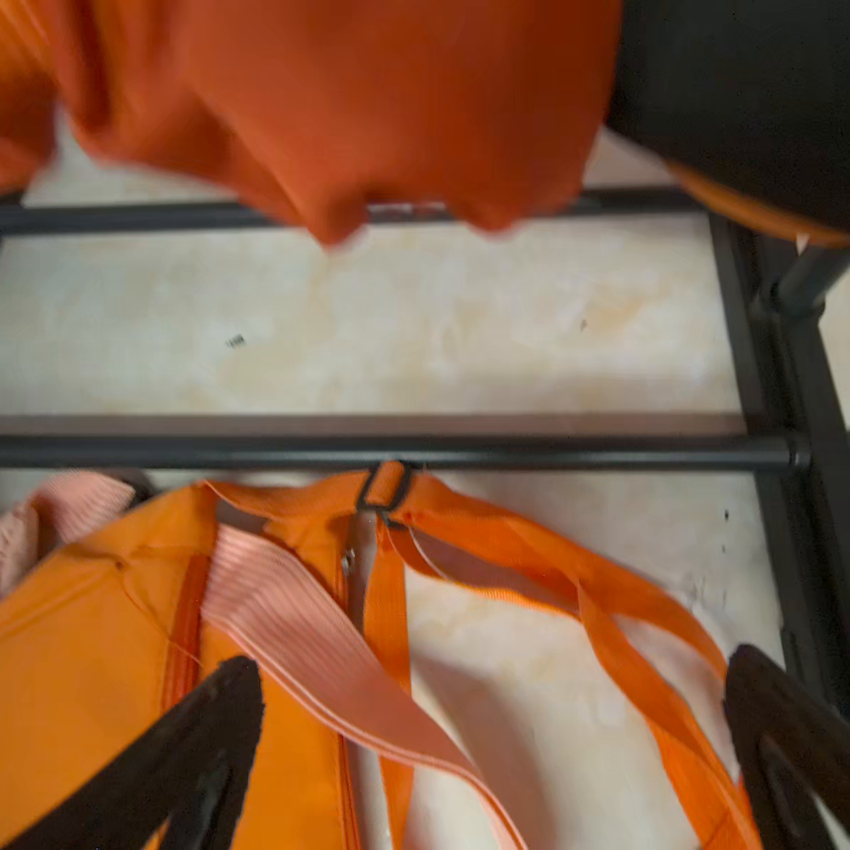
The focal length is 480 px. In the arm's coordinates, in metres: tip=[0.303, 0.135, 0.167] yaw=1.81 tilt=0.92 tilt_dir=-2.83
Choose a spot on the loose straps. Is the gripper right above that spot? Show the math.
Loose straps: at (522, 541)
Spot straight below the gripper: (533, 668)
Gap right in the image ≈ -0.004 m
Gap up in the image ≈ 0.052 m
Image right, in the arm's axes = (cos(yaw), sin(yaw)) = (cos(1.81), sin(1.81)) = (-0.237, 0.972)
Image up, in the arm's axes = (-sin(yaw), cos(yaw)) = (-0.972, -0.237)
Move = gap right × image right + gap up × image up = -0.004 × (-0.237, 0.972) + 0.052 × (-0.972, -0.237) = (-0.050, -0.016) m
Target = tip + move = (0.303, 0.135) + (-0.050, -0.016) = (0.253, 0.119) m
Length of the move = √((-0.050)² + (-0.016)²) = 0.052 m
Lined up (within 0.02 m)? 0.052 ≥ 0.02, so no
